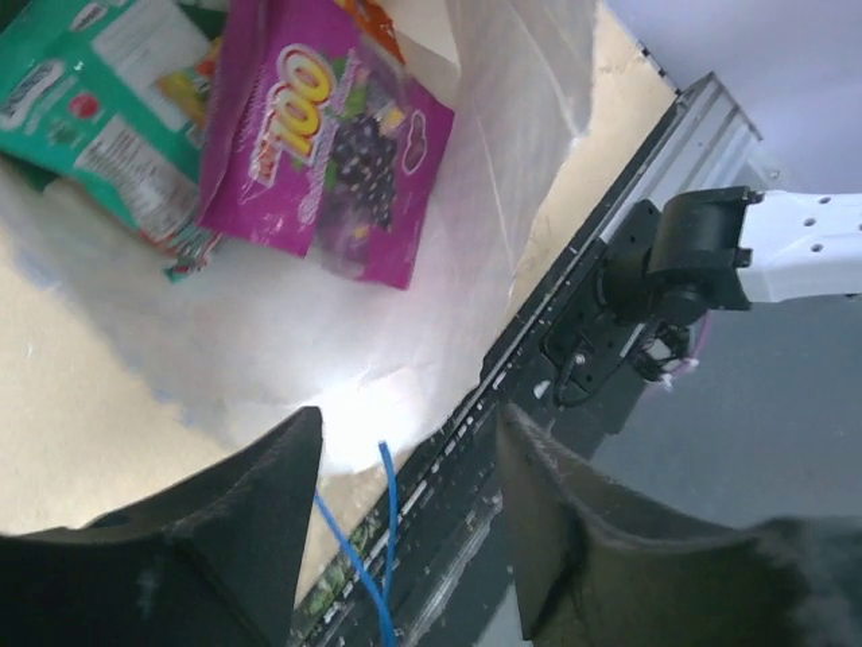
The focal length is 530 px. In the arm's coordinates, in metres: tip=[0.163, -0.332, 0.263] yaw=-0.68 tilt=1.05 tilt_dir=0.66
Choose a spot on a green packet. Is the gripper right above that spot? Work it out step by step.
Green packet: at (88, 117)
Where the gripper would land: (290, 418)
Offset right in the image ≈ -0.124 m
Offset up in the image ≈ 0.155 m
Image right, in the arm's axes = (cos(yaw), sin(yaw)) = (cos(-0.68), sin(-0.68)) = (0.778, -0.629)
Image up, in the arm's axes = (-sin(yaw), cos(yaw)) = (0.629, 0.778)
Move = offset right * image right + offset up * image up = -0.124 * (0.778, -0.629) + 0.155 * (0.629, 0.778) = (0.001, 0.199) m
New position = tip + move = (0.163, -0.332) + (0.001, 0.199) = (0.164, -0.133) m
Length of the move = sqrt(0.001^2 + 0.199^2) = 0.199 m
Lined up (within 0.02 m)? 0.199 >= 0.02, so no
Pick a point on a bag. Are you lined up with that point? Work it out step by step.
Bag: at (264, 336)
Where the gripper would land: (290, 418)
Offset right in the image ≈ -0.021 m
Offset up in the image ≈ 0.058 m
Image right, in the arm's axes = (cos(yaw), sin(yaw)) = (cos(-0.68), sin(-0.68)) = (0.778, -0.629)
Image up, in the arm's axes = (-sin(yaw), cos(yaw)) = (0.629, 0.778)
Move = offset right * image right + offset up * image up = -0.021 * (0.778, -0.629) + 0.058 * (0.629, 0.778) = (0.020, 0.058) m
New position = tip + move = (0.163, -0.332) + (0.020, 0.058) = (0.183, -0.274) m
Length of the move = sqrt(0.020^2 + 0.058^2) = 0.061 m
Lined up (within 0.02 m)? 0.061 >= 0.02, so no
